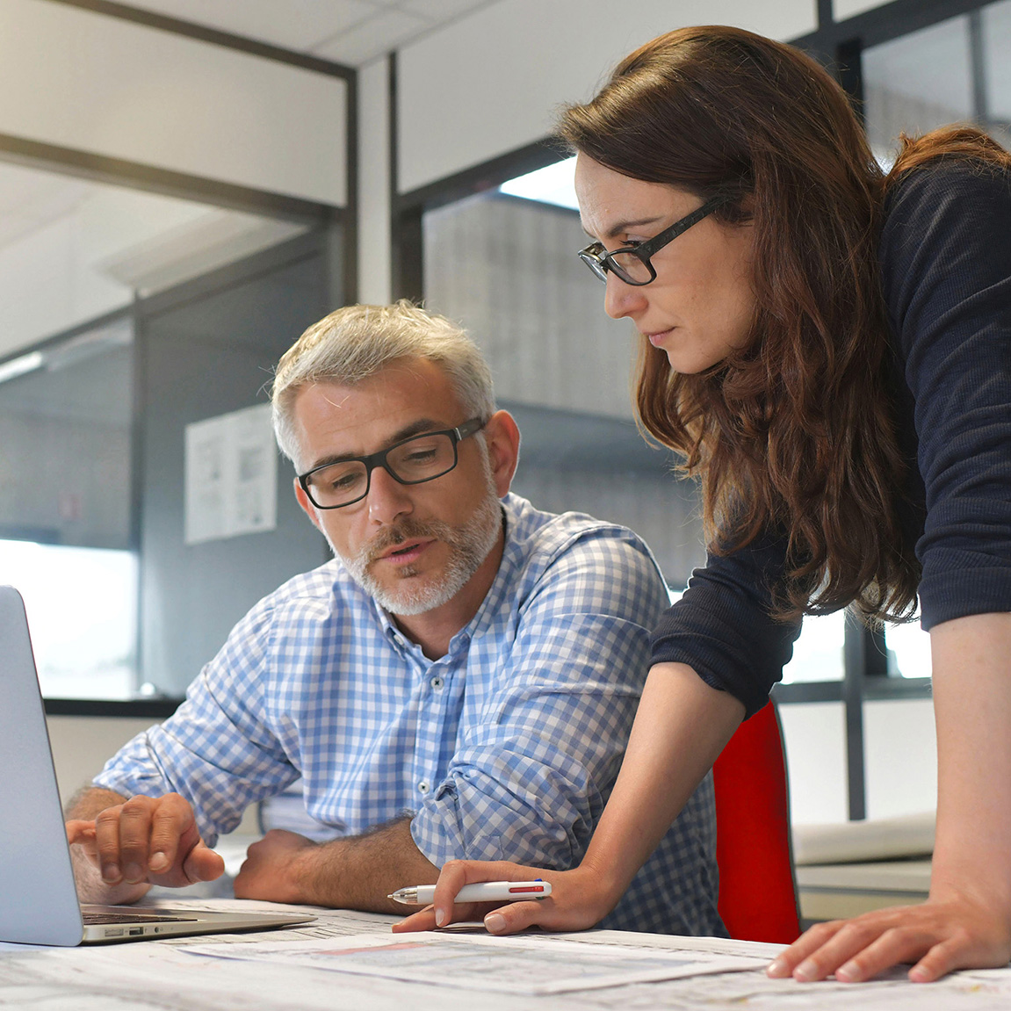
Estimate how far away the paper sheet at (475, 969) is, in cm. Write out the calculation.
Edges: (182, 947), (760, 969)
True size ~ 37.1 cm
Size in the image = sqrt((760 - 182)**2 + (969 - 947)**2) = 578 px
Focal length ~ 1290 px
Depth = focal length * true size / size in the image = 1290 * 37.1 / 578 = 82.8 cm
